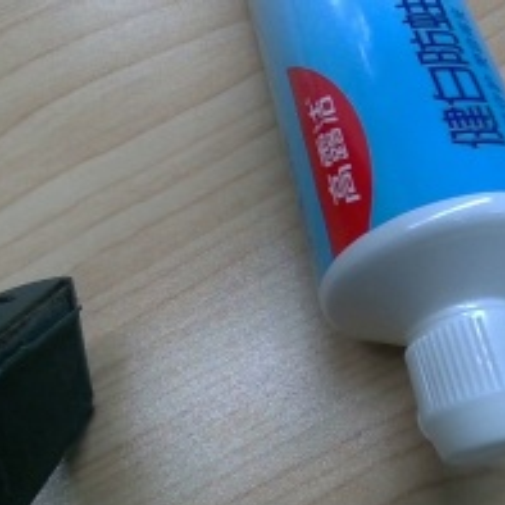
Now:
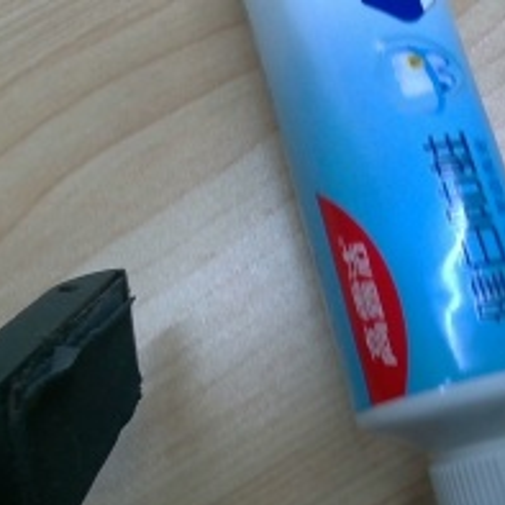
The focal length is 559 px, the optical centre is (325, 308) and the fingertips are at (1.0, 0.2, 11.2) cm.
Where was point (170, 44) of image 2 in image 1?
out of view
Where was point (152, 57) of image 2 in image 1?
[148, 9]
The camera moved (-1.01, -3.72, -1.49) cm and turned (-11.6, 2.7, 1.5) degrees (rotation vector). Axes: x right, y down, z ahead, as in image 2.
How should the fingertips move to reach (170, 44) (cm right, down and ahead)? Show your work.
In image 1: out of view, so can't triangulate
Estimated depth ≈ 12.8 cm
Right of the camera = (x − centre x) × depth ÷ focal length = (170 − 325) × 12.8 ÷ 559 = -3.5 cm
Down from the camera = (y − centre y) × depth ÷ focal length = (44 − 308) × 12.8 ÷ 559 = -6.0 cm
From the fingertips = (right, down, depth) − fingertips = (-3.5, -6.0, 12.8) − (1.0, 0.2, 11.2) = (-4.5, -6.2, 1.6) cm
Is that point where the fingertips would close? no
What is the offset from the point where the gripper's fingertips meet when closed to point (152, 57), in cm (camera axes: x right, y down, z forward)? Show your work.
In image 1: (148, 9)
Lens distortion: small
Without the rotation = (148, 9) rotated by (11.6, -2.7, -1.5) degrees = (79, -158)
Parallax in y = -158 − 57 = -215 px
Pixels from centre = -158 − 308 = -466 px
Depth = (focal length × move down − pixels from centre × move ahead) ÷ parallax = (559 × (-3.72) − (-466) × (-1.49)) ÷ (-215) = (-2079.48 − 694.34) ÷ (-215) = -2773.82 ÷ (-215) = 12.9 cm
Right of the camera = (x − centre x) × depth ÷ focal length = (152 − 325) × 12.9 ÷ 559 = -4.0 cm
Down from the camera = (y − centre y) × depth ÷ focal length = (57 − 308) × 12.9 ÷ 559 = -5.8 cm
From the fingertips = (right, down, depth) − fingertips = (-4.0, -5.8, 12.9) − (1.0, 0.2, 11.2) = (-5.0, -6.0, 1.7) cm
Is that point where the fingertips would close? no
